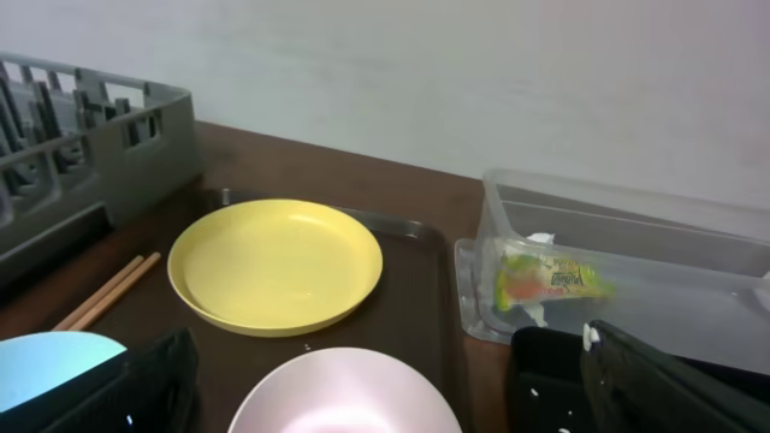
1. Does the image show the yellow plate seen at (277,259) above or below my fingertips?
Above
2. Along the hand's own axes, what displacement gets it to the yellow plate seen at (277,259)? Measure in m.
left by 0.101, down by 0.122, forward by 0.248
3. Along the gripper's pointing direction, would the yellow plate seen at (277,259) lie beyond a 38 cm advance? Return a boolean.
False
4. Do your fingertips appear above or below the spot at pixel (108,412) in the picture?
Above
